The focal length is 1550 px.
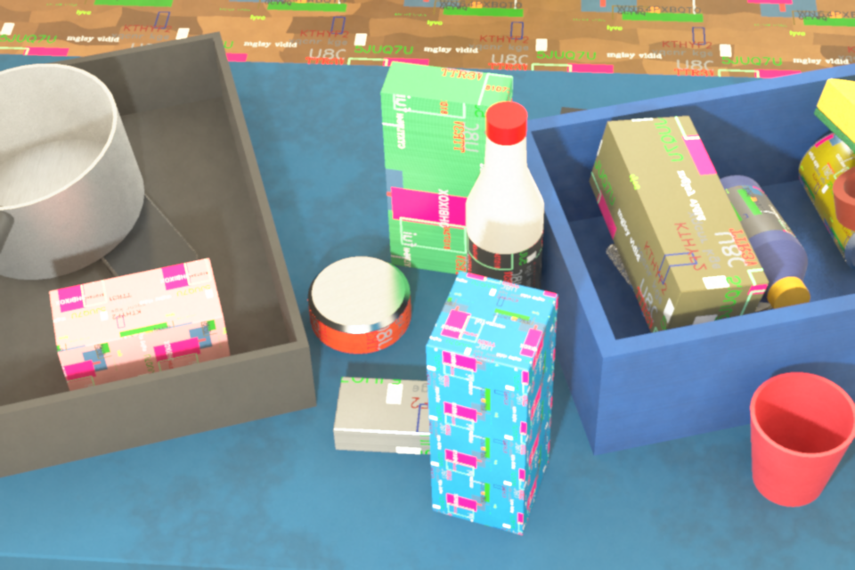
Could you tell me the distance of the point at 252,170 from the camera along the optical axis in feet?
4.351

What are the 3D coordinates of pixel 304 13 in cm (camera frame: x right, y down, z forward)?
(-23.3, -51.1, 292.7)

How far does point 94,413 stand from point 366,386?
211 mm

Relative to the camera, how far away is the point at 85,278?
52.95 inches

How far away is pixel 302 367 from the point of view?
3.966 feet

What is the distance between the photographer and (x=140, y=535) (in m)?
1.170

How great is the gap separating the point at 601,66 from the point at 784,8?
15.18 inches

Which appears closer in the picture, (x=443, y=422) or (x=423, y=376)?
(x=443, y=422)

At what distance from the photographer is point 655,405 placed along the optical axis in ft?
3.867

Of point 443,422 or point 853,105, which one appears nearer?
point 443,422

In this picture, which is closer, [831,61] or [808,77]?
[808,77]

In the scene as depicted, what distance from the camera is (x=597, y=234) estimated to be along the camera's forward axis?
1.365 m

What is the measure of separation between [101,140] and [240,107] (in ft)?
0.464

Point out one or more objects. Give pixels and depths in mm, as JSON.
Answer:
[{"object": "bottle", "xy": [505, 205], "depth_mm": 1170}]

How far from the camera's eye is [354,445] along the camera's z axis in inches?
47.75

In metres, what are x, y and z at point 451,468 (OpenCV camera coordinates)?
(0.018, 0.134, 1.129)

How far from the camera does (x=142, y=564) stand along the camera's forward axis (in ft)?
3.794

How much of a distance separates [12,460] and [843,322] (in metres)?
0.641
